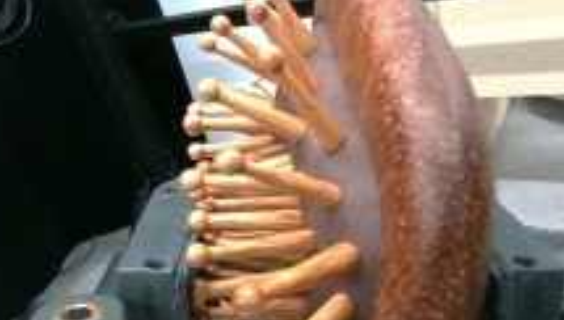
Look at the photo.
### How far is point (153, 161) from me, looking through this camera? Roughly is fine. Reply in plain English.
1.5 metres or so.

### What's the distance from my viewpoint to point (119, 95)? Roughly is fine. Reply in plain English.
1.4 metres or so.

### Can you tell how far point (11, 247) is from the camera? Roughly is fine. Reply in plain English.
Roughly 1.4 metres.

